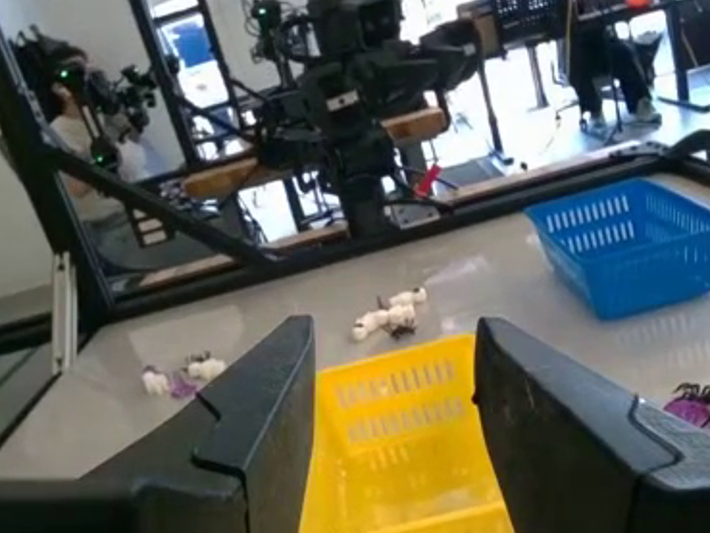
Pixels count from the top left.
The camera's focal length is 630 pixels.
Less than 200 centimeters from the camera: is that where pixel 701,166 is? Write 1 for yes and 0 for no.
1
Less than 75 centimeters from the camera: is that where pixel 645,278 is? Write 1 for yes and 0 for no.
1
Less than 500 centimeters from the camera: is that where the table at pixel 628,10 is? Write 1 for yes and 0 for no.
1
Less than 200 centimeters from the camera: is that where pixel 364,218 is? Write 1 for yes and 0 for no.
1
